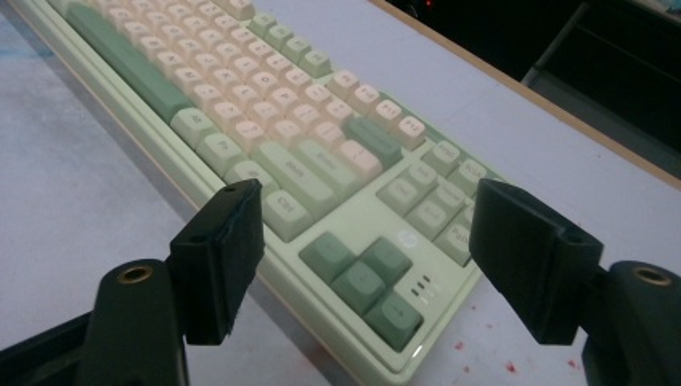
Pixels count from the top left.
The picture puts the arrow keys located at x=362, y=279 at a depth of 144 mm.
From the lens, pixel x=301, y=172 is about 175 mm away.
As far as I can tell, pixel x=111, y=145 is 190 mm from the camera.
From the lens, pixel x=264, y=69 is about 232 mm away.
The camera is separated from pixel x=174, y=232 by 167 mm.
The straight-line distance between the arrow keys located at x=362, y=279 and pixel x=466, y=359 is 70 mm.
